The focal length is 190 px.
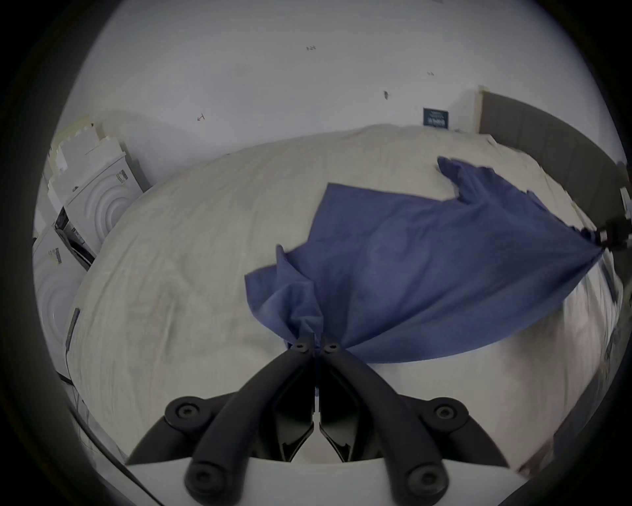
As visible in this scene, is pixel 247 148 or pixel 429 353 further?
pixel 247 148

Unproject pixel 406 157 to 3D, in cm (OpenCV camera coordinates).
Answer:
(24.2, -26.1, 42.6)

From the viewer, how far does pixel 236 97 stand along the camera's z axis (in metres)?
0.664

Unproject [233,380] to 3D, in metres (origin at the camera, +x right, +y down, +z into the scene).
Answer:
(-0.084, 0.129, 0.148)

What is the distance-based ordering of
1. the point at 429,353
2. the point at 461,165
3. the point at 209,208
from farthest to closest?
1. the point at 209,208
2. the point at 461,165
3. the point at 429,353

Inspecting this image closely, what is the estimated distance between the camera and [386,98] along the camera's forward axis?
684mm

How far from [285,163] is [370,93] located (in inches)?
26.26

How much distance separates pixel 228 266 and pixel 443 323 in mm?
277

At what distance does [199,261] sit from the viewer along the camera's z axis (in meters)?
0.271

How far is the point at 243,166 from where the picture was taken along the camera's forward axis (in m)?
0.575

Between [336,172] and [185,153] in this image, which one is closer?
[336,172]

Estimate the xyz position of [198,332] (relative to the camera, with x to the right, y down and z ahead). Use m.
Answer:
(-0.146, 0.098, 0.188)

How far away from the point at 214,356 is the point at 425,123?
1.255 metres

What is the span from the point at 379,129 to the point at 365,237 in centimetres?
72.7

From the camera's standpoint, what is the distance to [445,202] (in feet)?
0.880

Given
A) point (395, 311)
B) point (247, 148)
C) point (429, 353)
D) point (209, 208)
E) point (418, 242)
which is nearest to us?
point (429, 353)

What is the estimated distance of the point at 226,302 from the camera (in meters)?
0.213

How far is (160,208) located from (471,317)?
830mm

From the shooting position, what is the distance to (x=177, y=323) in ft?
0.654

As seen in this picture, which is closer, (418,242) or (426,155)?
(418,242)

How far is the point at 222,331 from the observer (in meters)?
0.187

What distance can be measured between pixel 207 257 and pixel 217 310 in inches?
4.30

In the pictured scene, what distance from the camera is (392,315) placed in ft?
0.548
